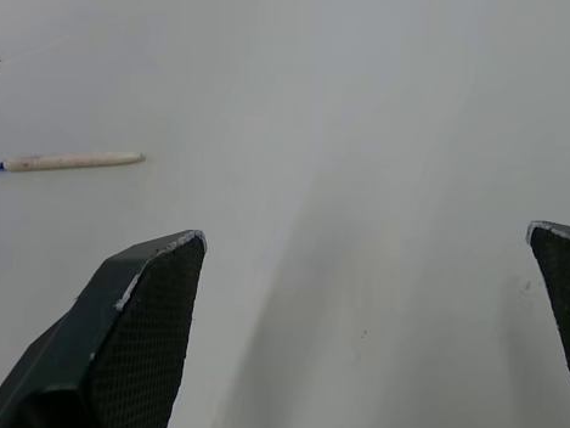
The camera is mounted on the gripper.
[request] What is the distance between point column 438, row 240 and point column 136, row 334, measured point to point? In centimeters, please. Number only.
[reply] 10.6
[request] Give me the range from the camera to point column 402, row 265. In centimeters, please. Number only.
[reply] 14.6
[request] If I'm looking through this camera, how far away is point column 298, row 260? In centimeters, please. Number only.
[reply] 15.2
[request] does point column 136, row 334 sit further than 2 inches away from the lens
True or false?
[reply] True.
